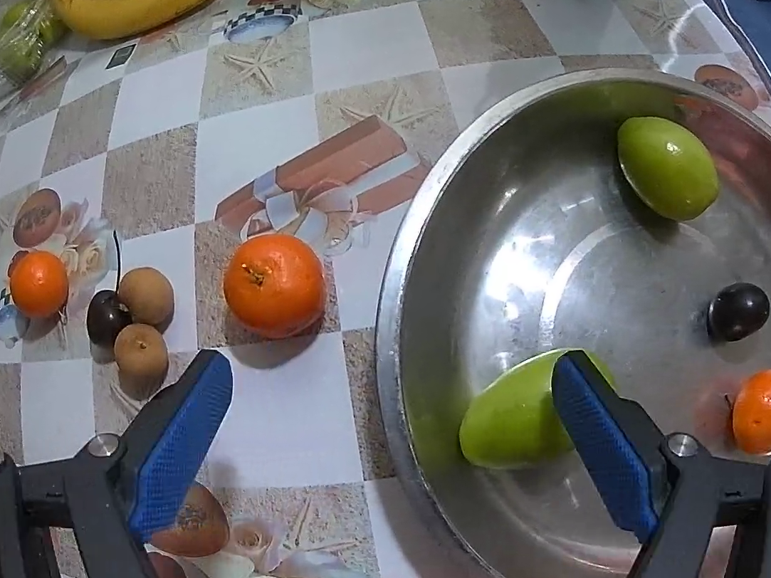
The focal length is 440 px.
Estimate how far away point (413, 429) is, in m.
0.128
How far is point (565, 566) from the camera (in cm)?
11.8
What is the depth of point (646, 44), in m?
0.215
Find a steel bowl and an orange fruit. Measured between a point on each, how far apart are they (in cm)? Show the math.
Steel bowl: pixel (527, 245), depth ≈ 17.7 cm
Orange fruit: pixel (274, 278), depth ≈ 15.0 cm
Gap across the image ≈ 9.9 cm
Depth gap = 17.7 − 15.0 = 2.7 cm
Total distance = √(gap across the image² + depth gap²) = √(9.9² + 2.7²) = 10.3 cm
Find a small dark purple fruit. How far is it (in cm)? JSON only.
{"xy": [740, 307], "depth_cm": 13.4}
